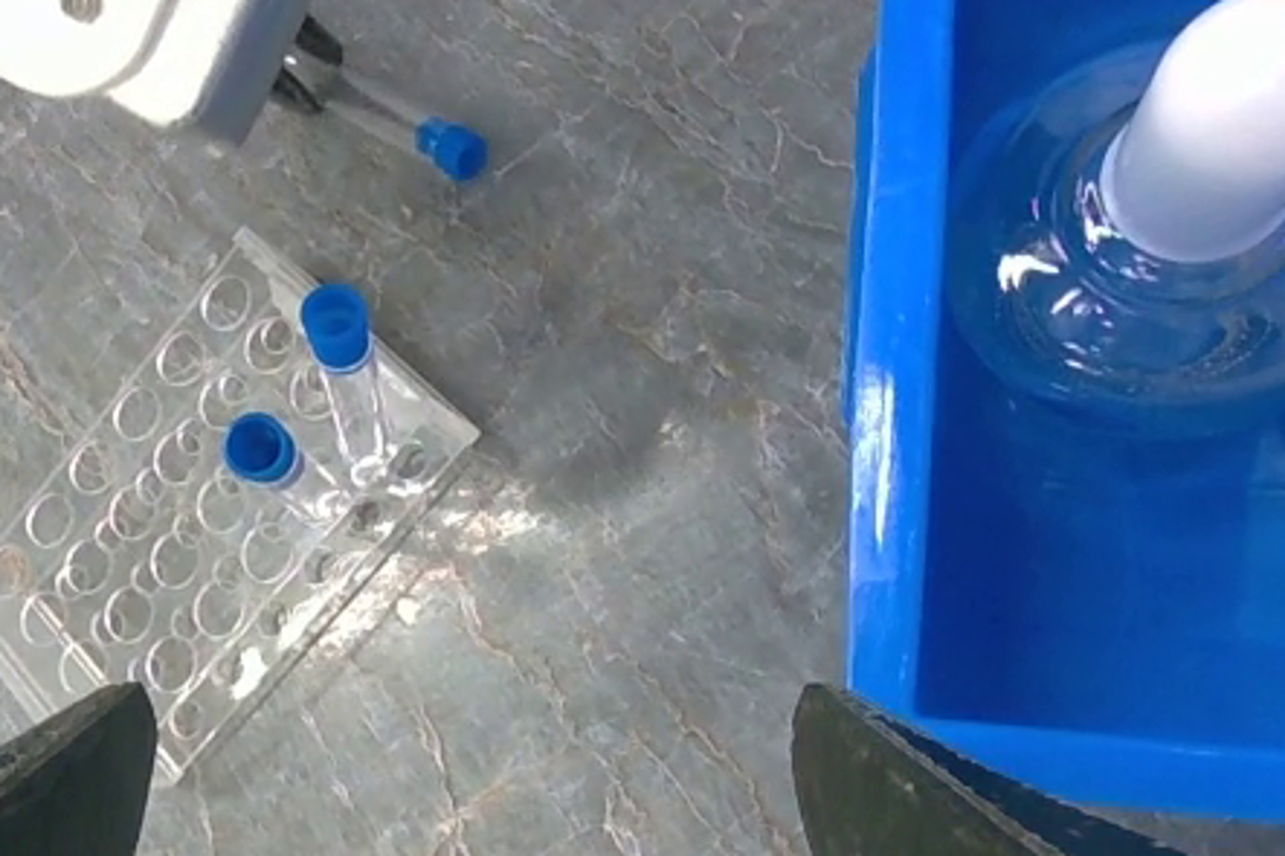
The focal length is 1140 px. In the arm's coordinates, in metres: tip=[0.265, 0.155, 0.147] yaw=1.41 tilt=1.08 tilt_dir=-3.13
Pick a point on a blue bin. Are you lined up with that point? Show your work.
Blue bin: at (1176, 634)
Spot straight below the gripper: (648, 749)
Error right in the picture ≈ 0.115 m
Error up in the picture ≈ 0.022 m
Picture right, in the arm's axes = (cos(yaw), sin(yaw)) = (cos(1.41), sin(1.41)) = (0.160, 0.987)
Picture up, in the arm's axes = (-sin(yaw), cos(yaw)) = (-0.987, 0.160)
Move = error right · picture right + error up · picture up = 0.115 · (0.160, 0.987) + 0.022 · (-0.987, 0.160) = (-0.003, 0.117) m
Target = tip + move = (0.265, 0.155) + (-0.003, 0.117) = (0.262, 0.272) m
Distance to move = √((-0.003)² + 0.117²) = 0.117 m
Lined up (within 0.02 m)? 0.117 ≥ 0.02, so no
